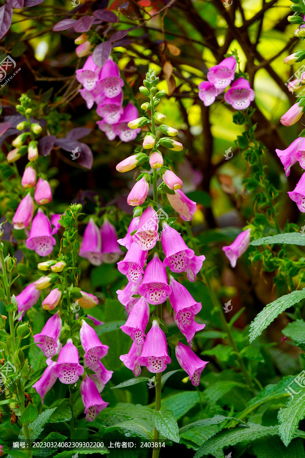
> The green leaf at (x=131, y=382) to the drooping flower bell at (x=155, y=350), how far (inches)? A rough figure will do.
2 inches.
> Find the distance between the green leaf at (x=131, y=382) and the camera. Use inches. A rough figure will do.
25 inches.
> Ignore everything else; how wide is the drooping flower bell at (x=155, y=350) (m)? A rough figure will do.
0.02 metres.
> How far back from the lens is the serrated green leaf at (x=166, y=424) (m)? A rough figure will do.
0.60 metres.
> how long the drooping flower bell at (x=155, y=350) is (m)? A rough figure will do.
0.05 metres.
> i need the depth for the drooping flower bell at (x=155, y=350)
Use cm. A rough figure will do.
63 centimetres.
